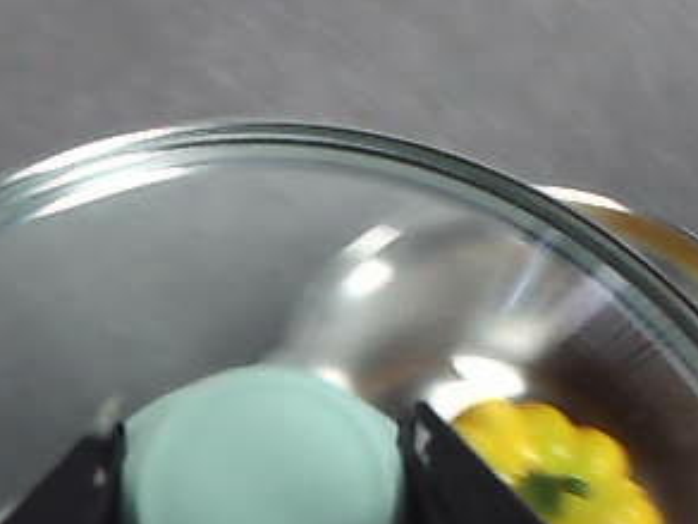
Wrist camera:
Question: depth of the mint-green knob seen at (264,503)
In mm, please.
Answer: 109

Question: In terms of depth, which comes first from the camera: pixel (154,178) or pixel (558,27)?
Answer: pixel (154,178)

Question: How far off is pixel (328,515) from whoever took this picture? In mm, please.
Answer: 109

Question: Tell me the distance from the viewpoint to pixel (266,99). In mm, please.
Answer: 525

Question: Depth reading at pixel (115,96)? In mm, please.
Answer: 512

